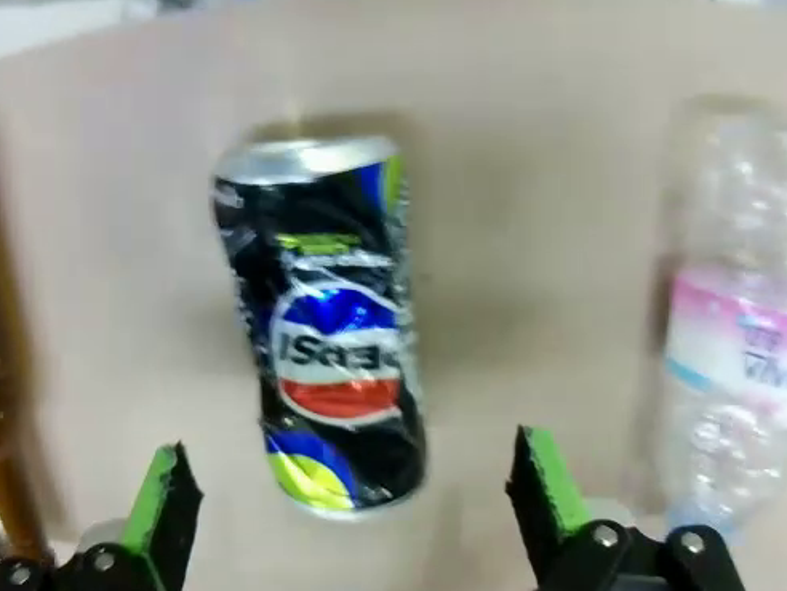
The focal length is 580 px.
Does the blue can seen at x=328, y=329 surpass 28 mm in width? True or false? true
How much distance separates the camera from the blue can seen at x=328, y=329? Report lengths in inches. Close to 6.2 in.
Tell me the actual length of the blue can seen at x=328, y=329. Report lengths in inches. Maybe 4.3 in.
